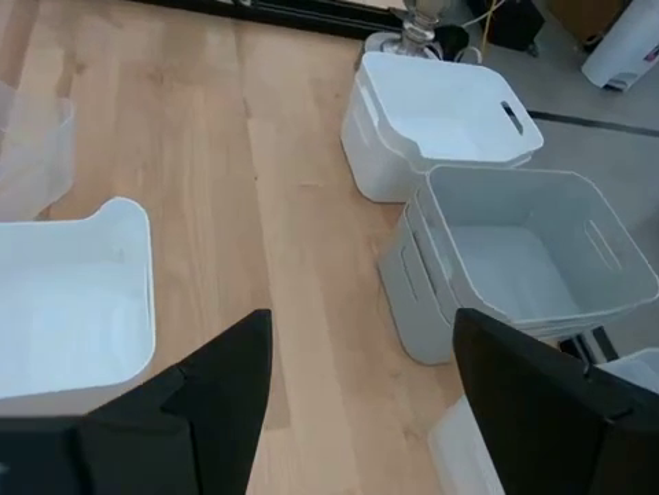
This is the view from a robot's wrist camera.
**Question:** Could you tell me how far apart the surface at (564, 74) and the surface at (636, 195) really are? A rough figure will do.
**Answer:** 40 inches

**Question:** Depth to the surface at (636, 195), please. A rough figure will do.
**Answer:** Estimated at 94 inches.

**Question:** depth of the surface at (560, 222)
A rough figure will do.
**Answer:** The surface at (560, 222) sits about 18 inches away.

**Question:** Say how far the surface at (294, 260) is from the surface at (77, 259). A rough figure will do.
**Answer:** roughly 7 inches

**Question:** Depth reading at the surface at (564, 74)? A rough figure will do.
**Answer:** 116 inches.

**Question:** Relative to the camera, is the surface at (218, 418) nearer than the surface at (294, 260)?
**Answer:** Yep.

